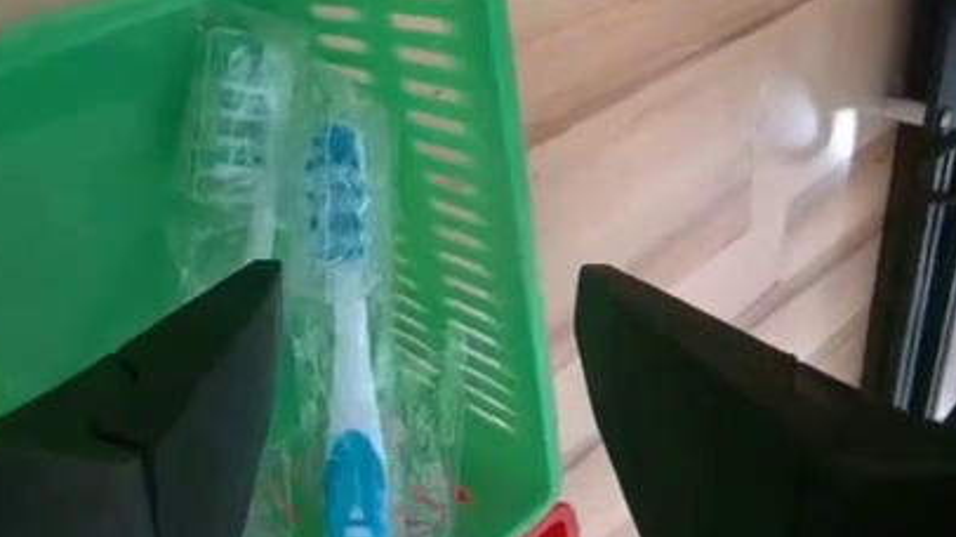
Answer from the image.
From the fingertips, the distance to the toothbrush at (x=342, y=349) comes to 52mm.
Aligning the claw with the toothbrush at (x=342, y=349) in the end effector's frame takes 17mm left and 34mm down.
